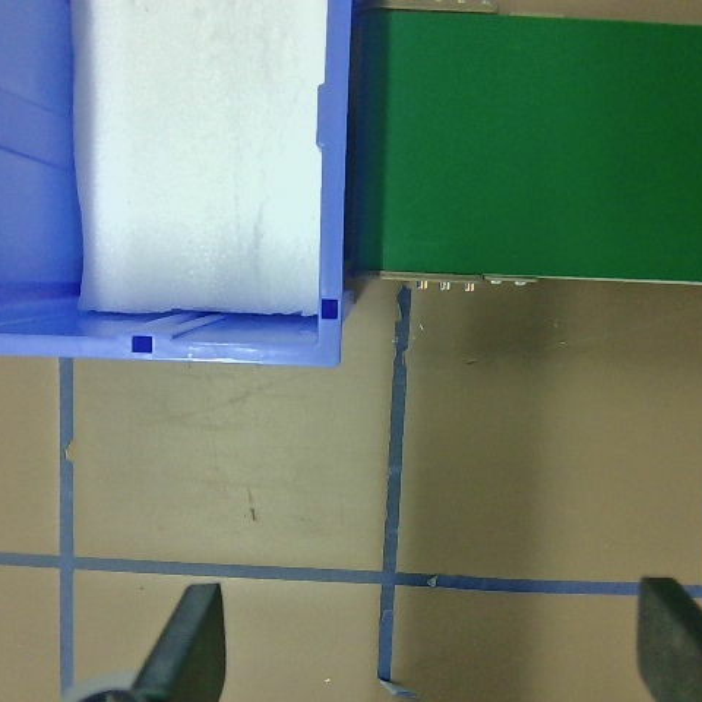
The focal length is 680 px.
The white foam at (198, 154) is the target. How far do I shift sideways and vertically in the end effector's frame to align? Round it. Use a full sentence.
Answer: The in-plane displacement from the gripper axis to the white foam at (198, 154) amounts to 13 centimeters left and 15 centimeters up.
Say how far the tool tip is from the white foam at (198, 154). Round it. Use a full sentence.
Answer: Measured at the fingertips, my distance to the white foam at (198, 154) is 35 centimeters.
